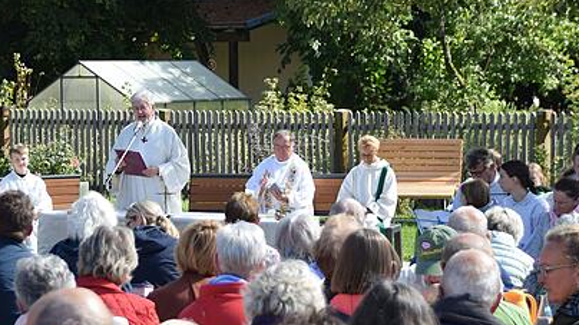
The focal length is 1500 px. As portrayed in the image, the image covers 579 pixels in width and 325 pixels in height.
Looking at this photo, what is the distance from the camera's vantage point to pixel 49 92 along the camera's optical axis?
26.0 meters

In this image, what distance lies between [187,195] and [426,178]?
4257mm

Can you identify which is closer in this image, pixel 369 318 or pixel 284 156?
pixel 369 318

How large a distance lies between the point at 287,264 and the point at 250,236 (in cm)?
102

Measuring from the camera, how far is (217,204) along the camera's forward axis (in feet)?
59.6

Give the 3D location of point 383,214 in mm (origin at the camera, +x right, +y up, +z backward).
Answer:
(885, -487, -14170)

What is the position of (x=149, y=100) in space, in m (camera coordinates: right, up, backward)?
(-1.28, 0.56, -13.70)

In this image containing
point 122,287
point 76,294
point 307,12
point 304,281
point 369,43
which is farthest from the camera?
point 369,43

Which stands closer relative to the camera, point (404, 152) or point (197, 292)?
point (197, 292)

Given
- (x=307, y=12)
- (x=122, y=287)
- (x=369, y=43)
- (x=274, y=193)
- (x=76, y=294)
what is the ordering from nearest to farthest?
(x=76, y=294)
(x=122, y=287)
(x=274, y=193)
(x=307, y=12)
(x=369, y=43)

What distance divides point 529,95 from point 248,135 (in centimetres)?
848

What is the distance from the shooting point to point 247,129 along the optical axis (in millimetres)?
22021

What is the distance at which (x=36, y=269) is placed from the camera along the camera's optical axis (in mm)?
5912

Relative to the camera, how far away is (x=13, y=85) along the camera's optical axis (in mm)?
26865

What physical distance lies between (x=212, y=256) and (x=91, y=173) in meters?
15.8

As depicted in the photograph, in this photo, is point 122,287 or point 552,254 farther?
point 122,287

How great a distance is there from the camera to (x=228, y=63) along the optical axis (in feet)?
120

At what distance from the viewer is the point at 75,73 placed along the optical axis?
1014 inches

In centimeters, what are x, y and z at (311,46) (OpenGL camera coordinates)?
(43, 227, -2944)

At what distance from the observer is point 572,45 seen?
88.9ft

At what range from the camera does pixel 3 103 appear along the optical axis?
2514 centimetres

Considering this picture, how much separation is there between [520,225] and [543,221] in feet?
8.88

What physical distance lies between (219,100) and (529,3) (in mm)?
11040
